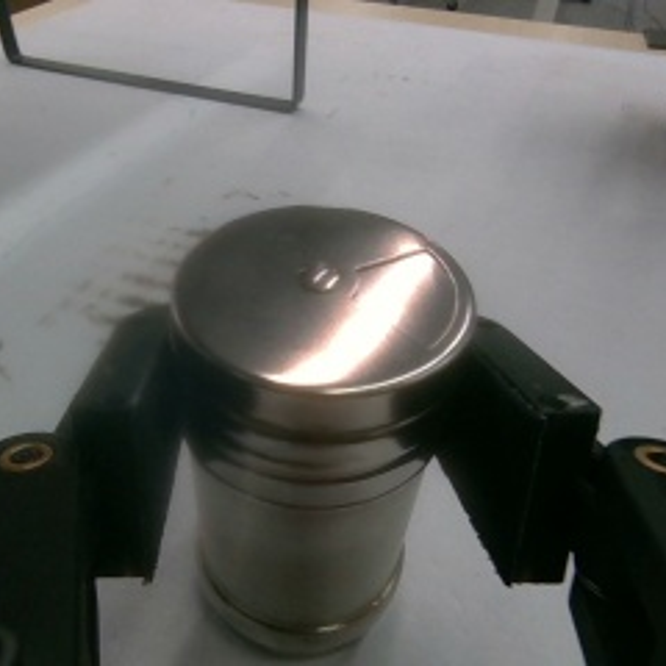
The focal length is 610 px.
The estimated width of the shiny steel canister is 3 centimetres.
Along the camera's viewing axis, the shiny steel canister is 7 centimetres out.
